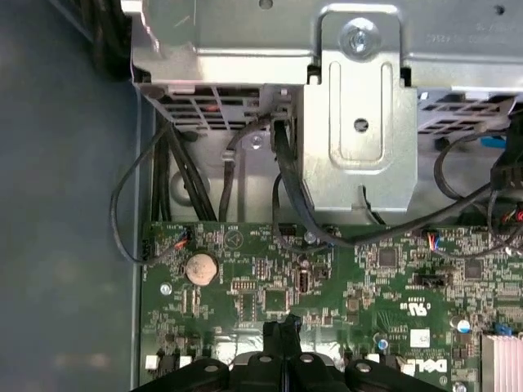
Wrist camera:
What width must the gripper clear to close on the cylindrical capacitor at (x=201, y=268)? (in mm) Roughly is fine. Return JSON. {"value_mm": 21}
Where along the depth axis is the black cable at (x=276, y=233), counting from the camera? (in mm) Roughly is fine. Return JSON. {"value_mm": 211}
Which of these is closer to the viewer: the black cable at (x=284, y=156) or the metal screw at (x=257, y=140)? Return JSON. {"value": "black cable"}
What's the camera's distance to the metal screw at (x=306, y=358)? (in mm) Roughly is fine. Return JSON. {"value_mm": 109}
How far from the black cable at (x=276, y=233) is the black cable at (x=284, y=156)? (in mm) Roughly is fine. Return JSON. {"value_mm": 77}
